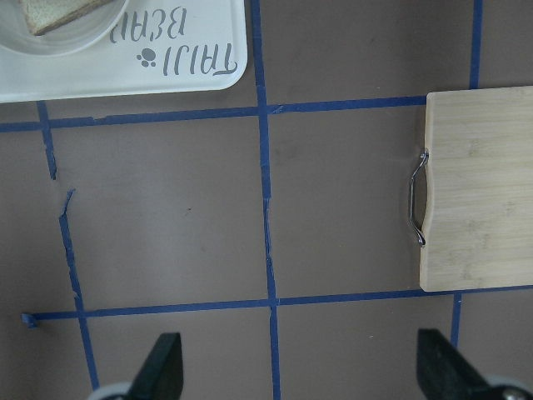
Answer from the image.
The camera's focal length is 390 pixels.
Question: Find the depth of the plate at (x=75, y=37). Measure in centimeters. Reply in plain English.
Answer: The distance between the lens and the plate at (x=75, y=37) is 41.0cm.

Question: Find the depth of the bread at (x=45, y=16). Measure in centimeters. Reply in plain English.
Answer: The distance between the lens and the bread at (x=45, y=16) is 38.7cm.

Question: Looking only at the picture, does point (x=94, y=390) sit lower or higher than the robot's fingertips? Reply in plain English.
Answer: Point (x=94, y=390) is lower in the picture.

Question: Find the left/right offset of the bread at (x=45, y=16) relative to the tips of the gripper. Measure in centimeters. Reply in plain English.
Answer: The side-to-side move that centers the gripper on the bread at (x=45, y=16) is 23.7cm to the left.

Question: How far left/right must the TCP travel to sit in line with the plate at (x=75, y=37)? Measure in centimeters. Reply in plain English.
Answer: To be in line with the plate at (x=75, y=37), the fingertips should slide 21.8cm to the left.

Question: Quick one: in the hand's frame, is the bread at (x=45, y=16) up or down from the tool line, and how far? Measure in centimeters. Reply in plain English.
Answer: The vertical component of the bread at (x=45, y=16)'s offset from the gripper axis, in the wrist image, is 21.6cm up.

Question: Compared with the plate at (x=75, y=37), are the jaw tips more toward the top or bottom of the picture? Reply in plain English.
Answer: The jaw tips are closer to the bottom edge than the plate at (x=75, y=37).

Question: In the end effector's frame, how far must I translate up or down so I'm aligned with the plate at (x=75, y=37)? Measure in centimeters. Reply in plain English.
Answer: The gripper's vertical error to the plate at (x=75, y=37), expressed in its own frame, is 20.2cm up.

